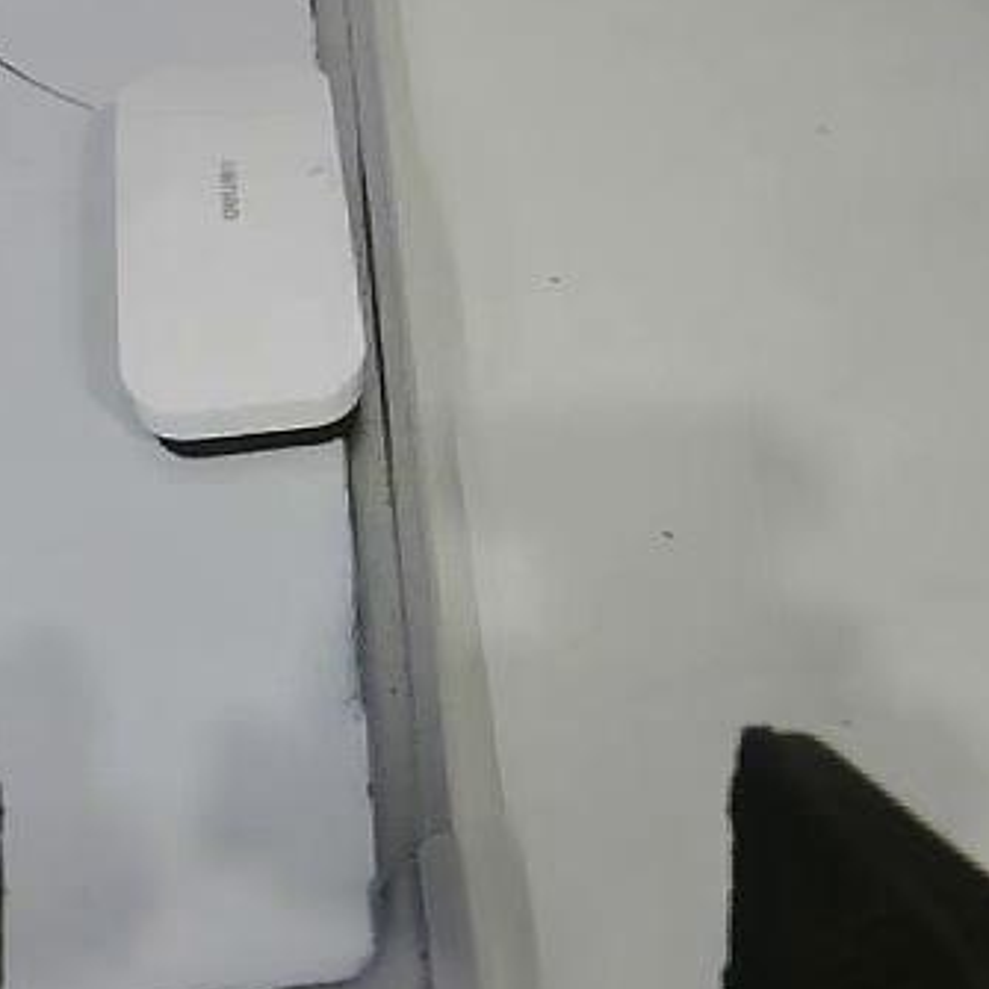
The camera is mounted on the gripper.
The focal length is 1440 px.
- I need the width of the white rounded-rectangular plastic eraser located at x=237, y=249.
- 6.4 centimetres
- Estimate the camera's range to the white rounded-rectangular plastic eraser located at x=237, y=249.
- 39.5 centimetres
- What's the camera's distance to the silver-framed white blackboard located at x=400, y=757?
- 32.5 centimetres
